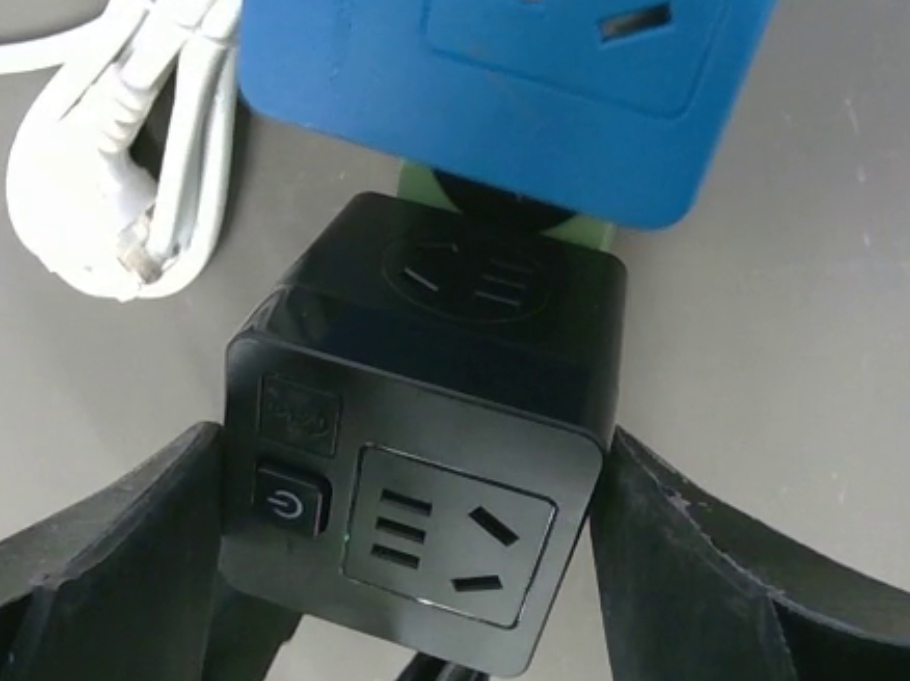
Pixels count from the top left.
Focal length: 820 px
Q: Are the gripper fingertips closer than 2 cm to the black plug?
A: No
